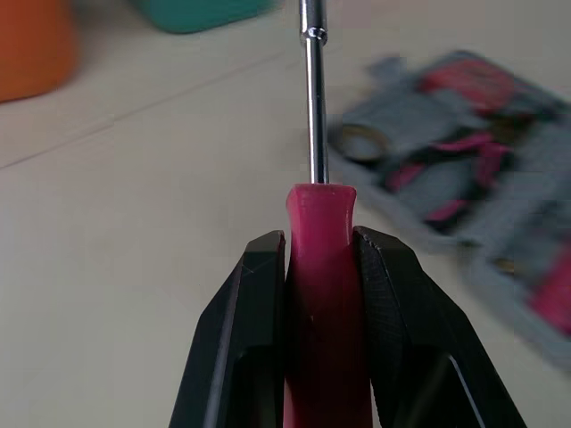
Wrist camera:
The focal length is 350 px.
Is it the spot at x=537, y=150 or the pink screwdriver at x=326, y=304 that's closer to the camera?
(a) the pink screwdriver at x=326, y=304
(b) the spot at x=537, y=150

a

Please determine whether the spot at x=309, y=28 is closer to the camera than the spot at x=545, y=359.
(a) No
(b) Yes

b

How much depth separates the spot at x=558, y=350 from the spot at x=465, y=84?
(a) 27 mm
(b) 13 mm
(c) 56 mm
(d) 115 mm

d

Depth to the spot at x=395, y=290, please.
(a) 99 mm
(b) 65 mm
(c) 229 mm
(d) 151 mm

b

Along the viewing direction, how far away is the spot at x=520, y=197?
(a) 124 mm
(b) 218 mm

b

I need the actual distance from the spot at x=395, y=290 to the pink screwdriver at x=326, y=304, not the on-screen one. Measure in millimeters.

18 mm

